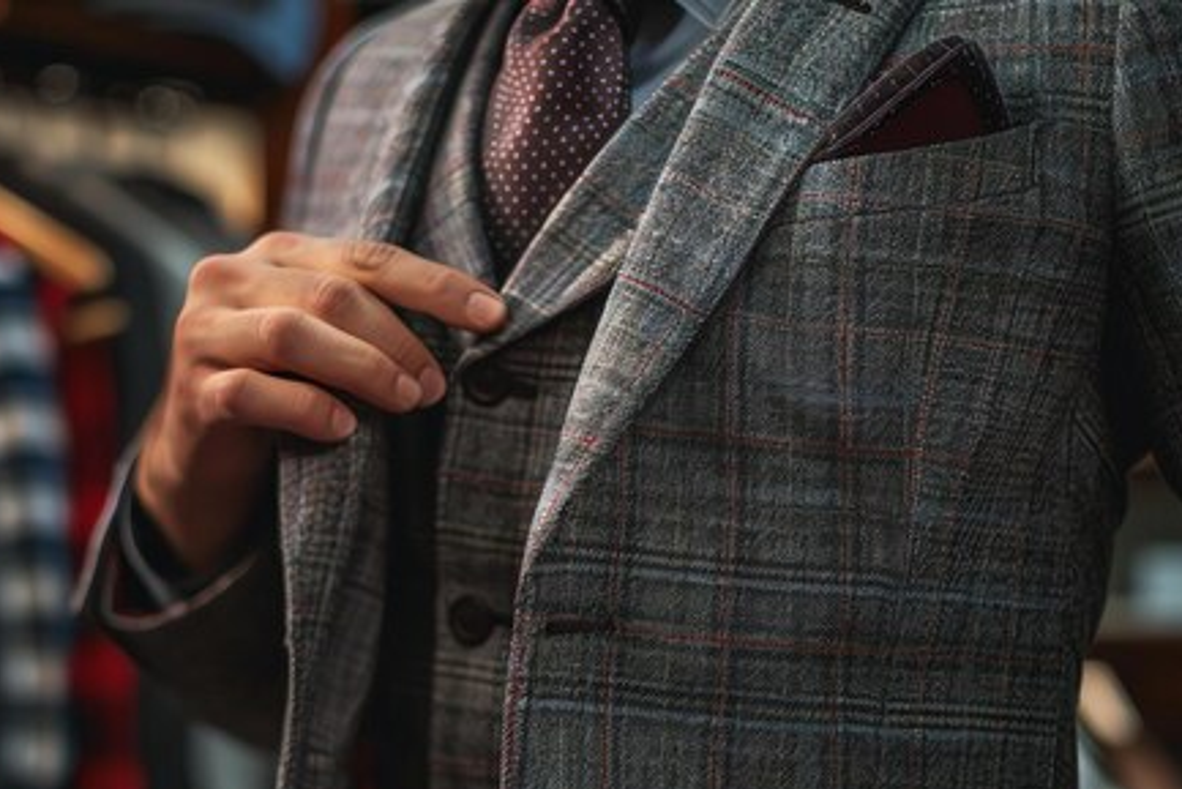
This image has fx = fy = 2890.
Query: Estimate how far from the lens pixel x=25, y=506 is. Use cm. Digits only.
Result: 205.4
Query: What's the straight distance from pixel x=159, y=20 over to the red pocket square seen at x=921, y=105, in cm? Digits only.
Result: 134.8
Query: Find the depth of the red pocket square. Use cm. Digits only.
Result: 112.5
